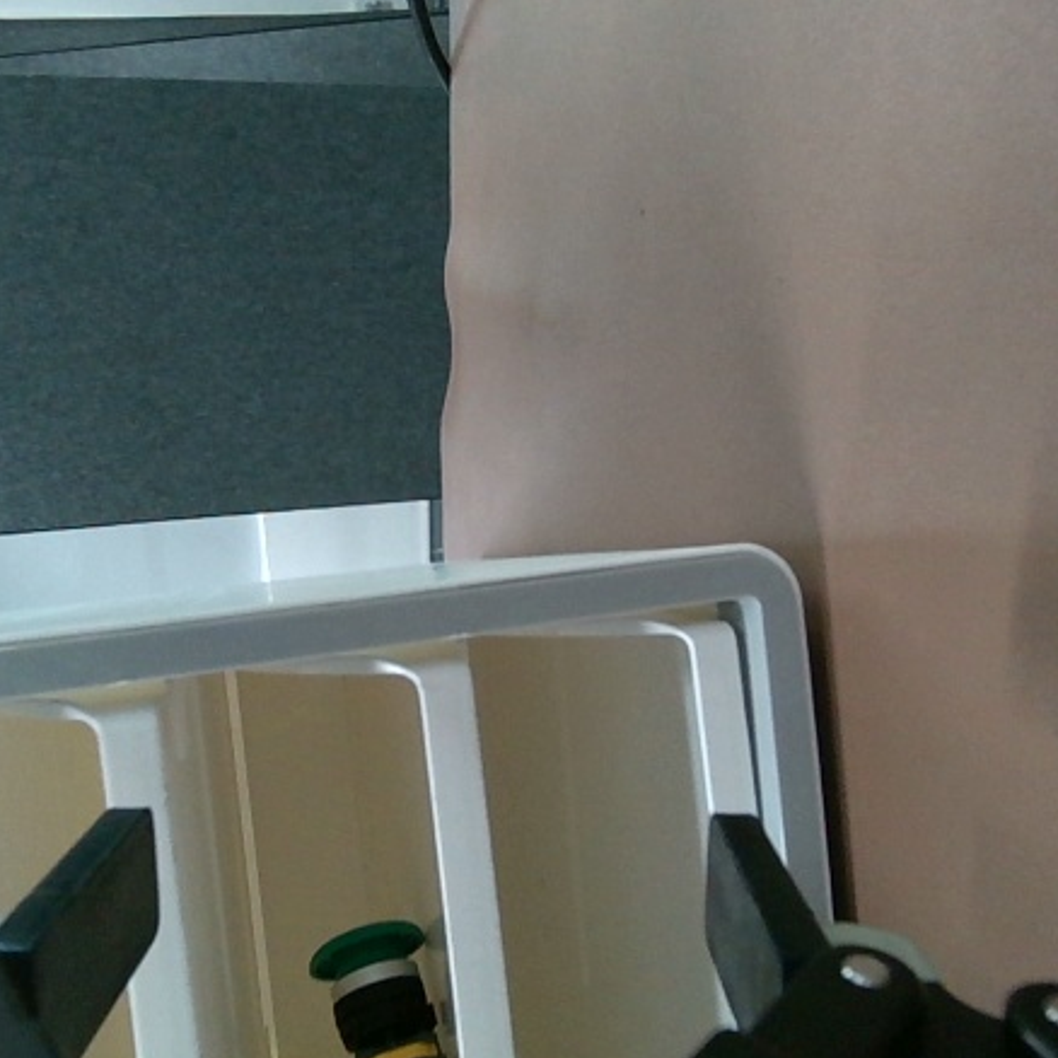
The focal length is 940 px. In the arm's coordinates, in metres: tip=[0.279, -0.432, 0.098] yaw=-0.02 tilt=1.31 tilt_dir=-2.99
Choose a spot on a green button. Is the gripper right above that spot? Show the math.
Green button: pixel (370, 967)
Spot straight below the gripper: (935, 771)
Error right in the image: about -0.117 m
Error up in the image: about -0.117 m
Image right, in the arm's axes = (cos(yaw), sin(yaw)) = (cos(-0.02), sin(-0.02)) = (1.000, -0.020)
Image up, in the arm's axes = (-sin(yaw), cos(yaw)) = (0.020, 1.000)
Move = error right * image right + error up * image up = -0.117 * (1.000, -0.020) + (-0.117) * (0.020, 1.000) = (-0.119, -0.115) m
New position = tip + move = (0.279, -0.432) + (-0.119, -0.115) = (0.160, -0.547) m
Distance to move = sqrt((-0.119)^2 + (-0.115)^2) = 0.165 m
Lined up (within 0.02 m)? 0.165 >= 0.02, so no
